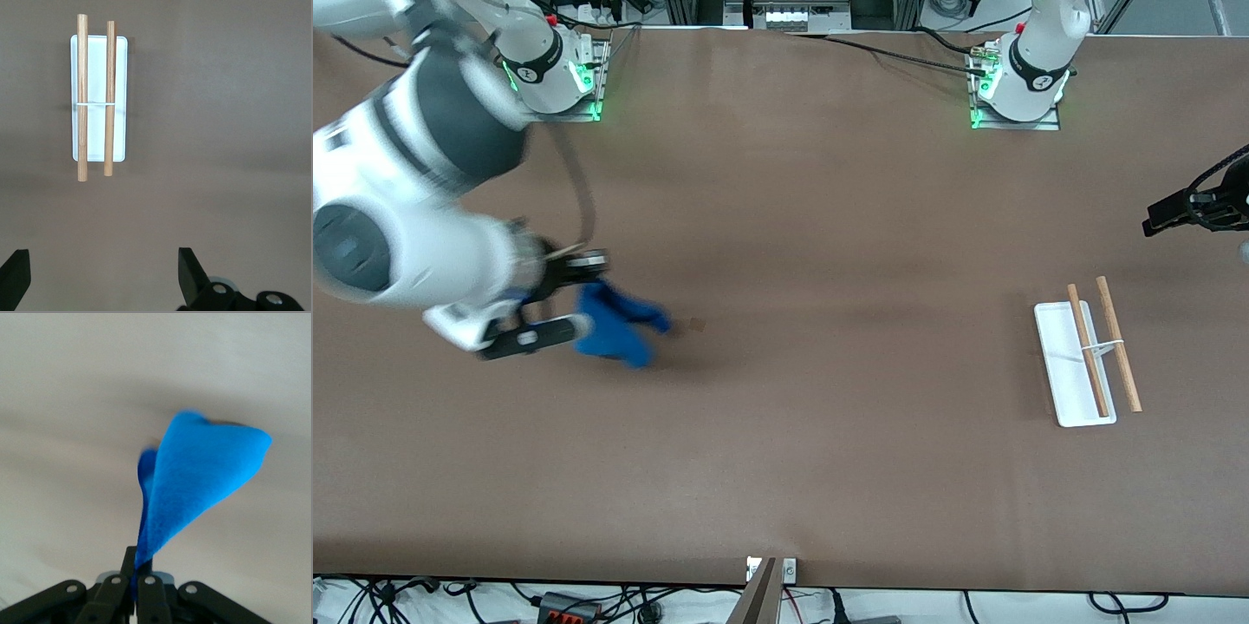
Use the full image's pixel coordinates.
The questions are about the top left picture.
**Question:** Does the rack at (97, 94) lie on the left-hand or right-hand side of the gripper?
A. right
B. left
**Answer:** B

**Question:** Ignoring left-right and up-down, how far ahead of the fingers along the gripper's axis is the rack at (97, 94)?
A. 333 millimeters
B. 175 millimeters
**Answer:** A

